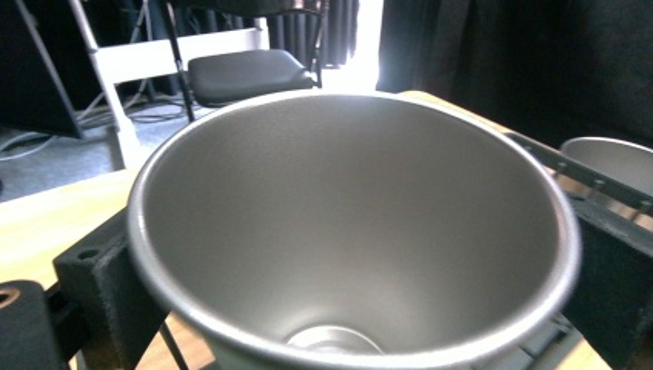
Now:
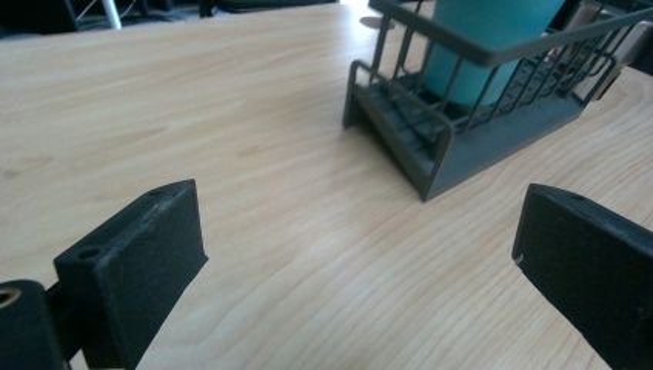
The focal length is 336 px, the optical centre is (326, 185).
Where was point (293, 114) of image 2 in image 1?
out of view
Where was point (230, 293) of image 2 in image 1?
out of view
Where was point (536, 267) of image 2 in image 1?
on the gripper
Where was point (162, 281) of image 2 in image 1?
on the gripper
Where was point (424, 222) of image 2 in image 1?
out of view
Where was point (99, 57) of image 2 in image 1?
out of view
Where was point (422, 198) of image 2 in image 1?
out of view
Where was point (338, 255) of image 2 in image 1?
out of view
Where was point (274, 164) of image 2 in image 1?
out of view
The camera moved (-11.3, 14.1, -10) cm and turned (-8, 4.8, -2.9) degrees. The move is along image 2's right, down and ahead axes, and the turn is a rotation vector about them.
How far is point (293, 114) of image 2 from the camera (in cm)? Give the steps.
Match in image 1: out of view, so can't triangulate
Depth ≈ 28.1 cm
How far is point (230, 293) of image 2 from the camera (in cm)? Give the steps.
Match in image 1: out of view, so can't triangulate
Depth ≈ 16.6 cm
